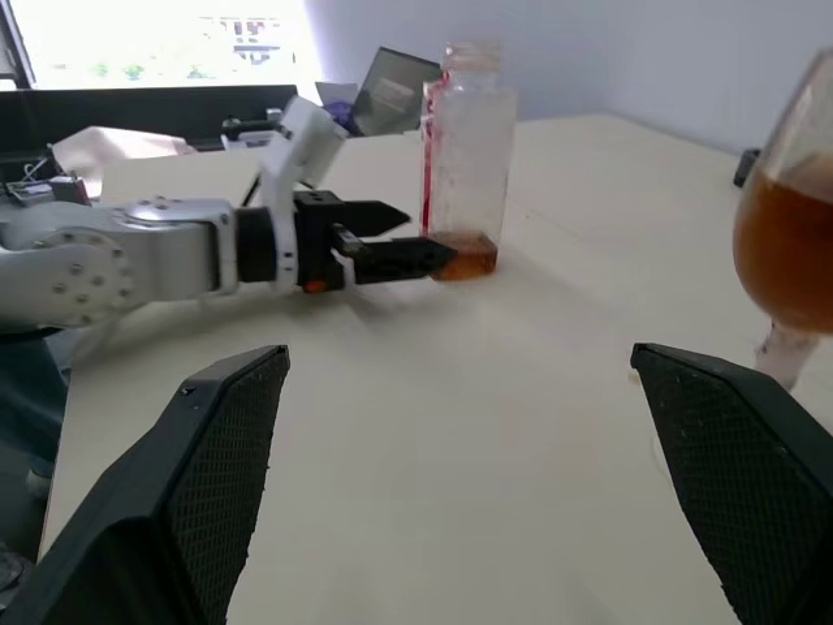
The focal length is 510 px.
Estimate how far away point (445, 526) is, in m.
0.203
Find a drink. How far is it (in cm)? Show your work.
Location: (475, 261)
Opposite edges: (463, 232), (463, 279)
Size in pixels = 279 − 232 = 47 px
Real size ≈ 3.4 cm
Depth = focal length × real size / size in pixels = 510 × 3.4 / 47 = 36.9 cm
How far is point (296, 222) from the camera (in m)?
0.312
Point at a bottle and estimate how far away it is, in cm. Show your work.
Location: (470, 111)
Opposite edges: (465, 278), (471, 43)
Size in pixels = √((471 − 465)² + (278 − 43)²) = 235 px
Real size ≈ 15.4 cm
Depth = focal length × real size / size in pixels = 510 × 15.4 / 235 = 33.4 cm
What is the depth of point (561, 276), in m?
0.380
